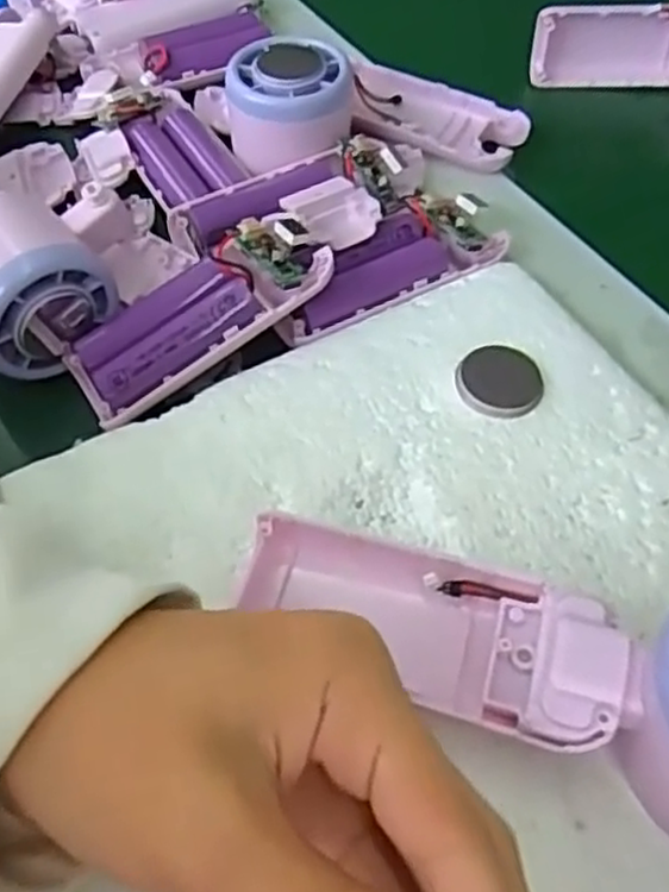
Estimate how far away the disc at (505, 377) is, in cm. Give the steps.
Opposite edges: (455, 380), (544, 380)
Actual span ~ 3.2 cm
Apparent span = 544 - 455 = 89 px
Focal length ~ 880 px
Distance from the camera = focal length * actual span / apparent span = 880 * 3.2 / 89 = 31.6 cm
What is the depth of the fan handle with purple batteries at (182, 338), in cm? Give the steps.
Opposite edges: (89, 404), (328, 248)
Actual span ~ 10.9 cm
Apparent span = sqrt((328 - 89)**2 + (404 - 248)**2) = 285 px
Distance from the camera = focal length * actual span / apparent span = 880 * 10.9 / 285 = 33.7 cm
